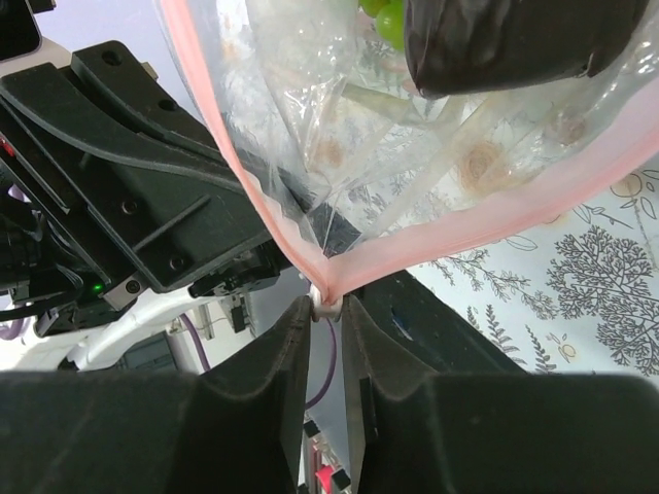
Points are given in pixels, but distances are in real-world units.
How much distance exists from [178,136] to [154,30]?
1.651 ft

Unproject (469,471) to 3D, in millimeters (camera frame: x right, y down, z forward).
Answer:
(10, 16, 29)

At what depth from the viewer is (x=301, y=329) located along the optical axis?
0.347ft

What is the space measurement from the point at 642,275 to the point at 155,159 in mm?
216

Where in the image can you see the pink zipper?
(465, 239)

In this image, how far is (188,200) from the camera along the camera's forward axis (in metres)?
0.154

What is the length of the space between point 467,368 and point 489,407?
312mm

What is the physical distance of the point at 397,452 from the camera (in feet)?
0.155

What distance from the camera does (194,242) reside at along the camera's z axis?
0.168m

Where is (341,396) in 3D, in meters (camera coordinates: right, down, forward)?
(0.017, 0.215, 0.598)

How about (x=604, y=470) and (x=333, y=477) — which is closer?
(x=604, y=470)

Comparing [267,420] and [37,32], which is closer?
[267,420]

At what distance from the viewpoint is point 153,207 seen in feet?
0.550

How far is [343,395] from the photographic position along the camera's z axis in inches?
23.14

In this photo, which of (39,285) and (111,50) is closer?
(111,50)

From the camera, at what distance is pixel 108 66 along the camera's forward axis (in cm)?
16.2

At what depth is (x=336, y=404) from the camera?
628 millimetres

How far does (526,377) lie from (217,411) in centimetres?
2.9
